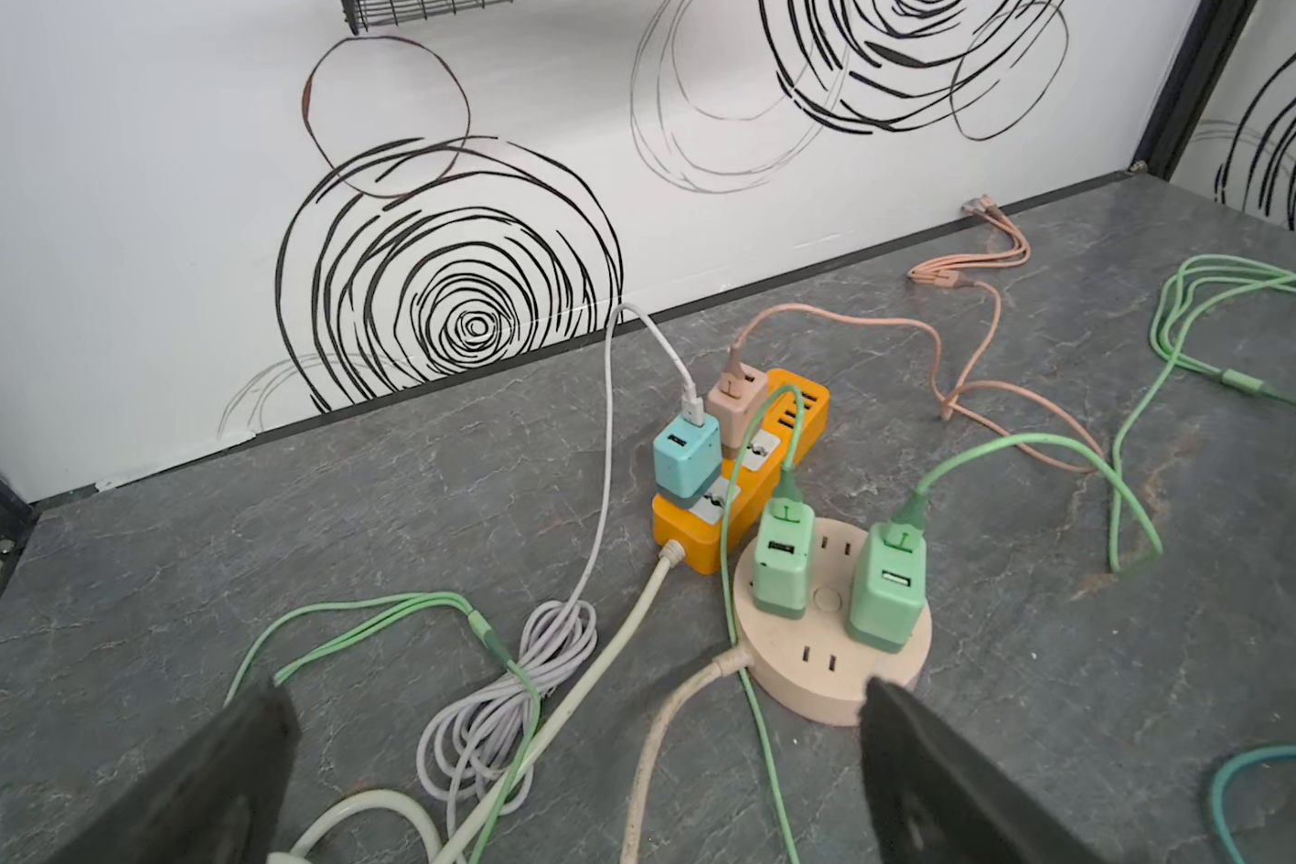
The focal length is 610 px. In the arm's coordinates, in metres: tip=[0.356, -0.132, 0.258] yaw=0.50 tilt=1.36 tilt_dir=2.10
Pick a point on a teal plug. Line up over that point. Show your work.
Teal plug: pixel (786, 525)
Where the gripper would land: below the picture
Offset right in the picture ≈ 0.091 m
Offset up in the picture ≈ 0.156 m
Picture right, in the arm's axes = (cos(yaw), sin(yaw)) = (cos(0.50), sin(0.50)) = (0.878, 0.479)
Picture up, in the arm's axes = (-sin(yaw), cos(yaw)) = (-0.479, 0.878)
Move = offset right · picture right + offset up · picture up = 0.091 · (0.878, 0.479) + 0.156 · (-0.479, 0.878) = (0.005, 0.181) m
New position = tip + move = (0.356, -0.132) + (0.005, 0.181) = (0.361, 0.049) m
Length of the move = √(0.005² + 0.181²) = 0.181 m
Lined up already (within 0.02 m)? 0.181 ≥ 0.02, so no
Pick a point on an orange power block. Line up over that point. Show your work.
Orange power block: pixel (694, 525)
Where the gripper would land: below the picture
Offset right in the picture ≈ 0.050 m
Offset up in the picture ≈ 0.195 m
Picture right, in the arm's axes = (cos(yaw), sin(yaw)) = (cos(0.50), sin(0.50)) = (0.878, 0.479)
Picture up, in the arm's axes = (-sin(yaw), cos(yaw)) = (-0.479, 0.878)
Move = offset right · picture right + offset up · picture up = 0.050 · (0.878, 0.479) + 0.195 · (-0.479, 0.878) = (-0.050, 0.195) m
New position = tip + move = (0.356, -0.132) + (-0.050, 0.195) = (0.306, 0.063) m
Length of the move = √((-0.050)² + 0.195²) = 0.201 m
Lined up already (within 0.02 m)? 0.201 ≥ 0.02, so no
